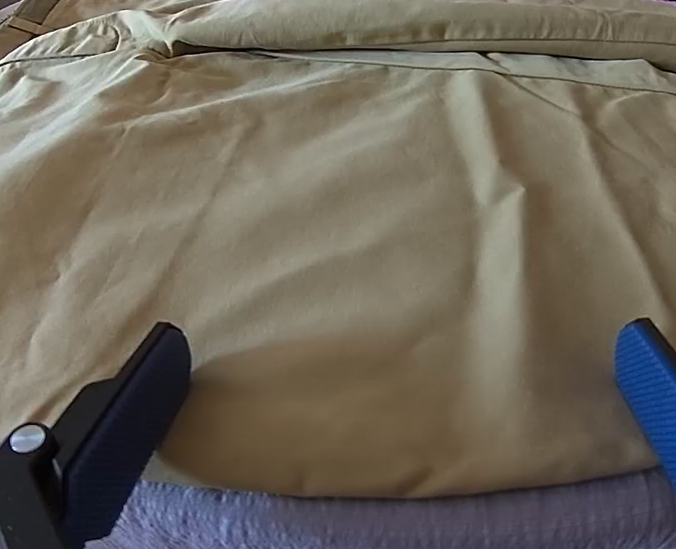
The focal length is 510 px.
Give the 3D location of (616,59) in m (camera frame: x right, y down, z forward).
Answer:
(0.149, -0.113, 0.228)

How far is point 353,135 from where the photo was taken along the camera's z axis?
195 millimetres

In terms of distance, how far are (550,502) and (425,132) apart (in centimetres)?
14.4

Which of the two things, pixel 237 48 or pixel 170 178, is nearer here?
pixel 170 178

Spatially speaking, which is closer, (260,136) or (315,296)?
(315,296)

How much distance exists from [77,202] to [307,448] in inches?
4.77

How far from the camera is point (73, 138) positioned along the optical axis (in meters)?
0.183

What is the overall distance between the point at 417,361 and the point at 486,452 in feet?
0.093

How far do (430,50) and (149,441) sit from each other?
227 mm

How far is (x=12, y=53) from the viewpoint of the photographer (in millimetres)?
273

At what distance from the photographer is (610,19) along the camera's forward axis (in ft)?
0.715

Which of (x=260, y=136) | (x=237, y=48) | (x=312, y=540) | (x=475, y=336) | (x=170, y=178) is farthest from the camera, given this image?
(x=237, y=48)

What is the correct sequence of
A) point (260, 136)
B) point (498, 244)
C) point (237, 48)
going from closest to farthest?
point (498, 244) → point (260, 136) → point (237, 48)

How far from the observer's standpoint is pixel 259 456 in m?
0.103

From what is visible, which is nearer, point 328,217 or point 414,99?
point 328,217

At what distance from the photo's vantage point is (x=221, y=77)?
9.36 inches

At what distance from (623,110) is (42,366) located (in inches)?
9.47

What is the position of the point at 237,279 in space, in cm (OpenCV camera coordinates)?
(-2.8, 0.2, 14.2)

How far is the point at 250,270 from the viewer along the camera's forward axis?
14.4 centimetres

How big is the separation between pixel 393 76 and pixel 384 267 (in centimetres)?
13.4

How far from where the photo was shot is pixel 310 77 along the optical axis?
23.6 centimetres

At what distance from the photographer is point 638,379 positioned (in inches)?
3.72

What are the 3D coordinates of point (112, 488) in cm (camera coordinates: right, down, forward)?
(-4.0, 3.9, 7.9)
